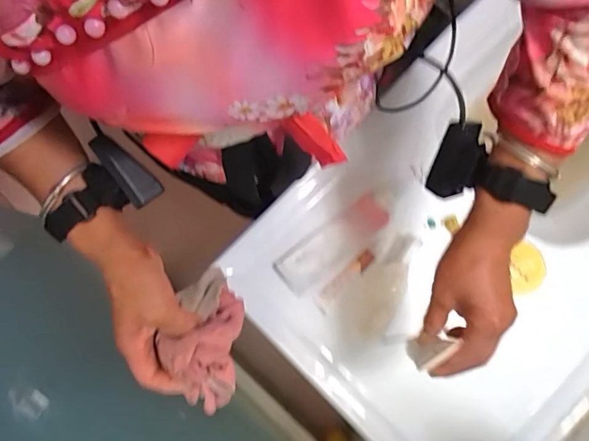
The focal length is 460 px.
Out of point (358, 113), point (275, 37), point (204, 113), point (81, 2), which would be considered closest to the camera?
point (81, 2)

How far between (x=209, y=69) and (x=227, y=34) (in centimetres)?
2.7

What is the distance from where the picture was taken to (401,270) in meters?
0.589

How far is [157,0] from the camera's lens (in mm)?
219

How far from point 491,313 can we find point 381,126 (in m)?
0.345

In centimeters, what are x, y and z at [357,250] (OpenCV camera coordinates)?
(8.3, 4.0, 60.6)

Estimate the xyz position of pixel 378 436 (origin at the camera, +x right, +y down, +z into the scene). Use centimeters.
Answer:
(10.4, 26.9, 57.2)

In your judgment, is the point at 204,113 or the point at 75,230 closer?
the point at 204,113

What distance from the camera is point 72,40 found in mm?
242

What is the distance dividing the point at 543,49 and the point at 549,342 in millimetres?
438

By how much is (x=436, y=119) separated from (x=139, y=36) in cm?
48.8

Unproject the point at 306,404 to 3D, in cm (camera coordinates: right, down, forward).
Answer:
(3.1, 47.6, 119.4)

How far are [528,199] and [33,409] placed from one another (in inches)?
20.66

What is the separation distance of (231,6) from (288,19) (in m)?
0.030

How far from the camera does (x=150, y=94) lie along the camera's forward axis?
11.11 inches

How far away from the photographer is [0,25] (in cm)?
23.0

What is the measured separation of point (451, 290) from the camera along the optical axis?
390mm

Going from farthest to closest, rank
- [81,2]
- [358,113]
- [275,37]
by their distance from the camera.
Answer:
[358,113], [275,37], [81,2]

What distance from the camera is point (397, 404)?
0.600 meters

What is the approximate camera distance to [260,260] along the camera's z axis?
2.014 ft

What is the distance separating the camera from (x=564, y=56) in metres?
0.324

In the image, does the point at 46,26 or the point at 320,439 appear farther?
the point at 320,439

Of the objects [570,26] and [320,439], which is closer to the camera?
[570,26]
